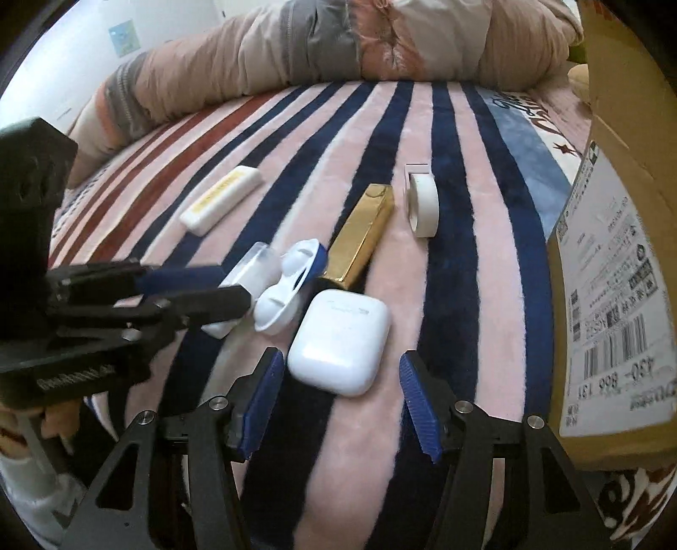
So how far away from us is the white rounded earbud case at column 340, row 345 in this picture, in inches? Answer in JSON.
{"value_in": 4.6}
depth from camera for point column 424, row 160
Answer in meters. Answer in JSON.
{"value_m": 0.211}
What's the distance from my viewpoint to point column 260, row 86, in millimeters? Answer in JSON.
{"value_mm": 426}
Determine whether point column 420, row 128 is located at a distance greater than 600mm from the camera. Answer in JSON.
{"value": false}
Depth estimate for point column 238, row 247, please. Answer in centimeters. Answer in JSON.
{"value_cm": 18.2}
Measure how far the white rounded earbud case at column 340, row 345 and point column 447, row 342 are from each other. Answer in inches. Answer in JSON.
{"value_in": 2.2}
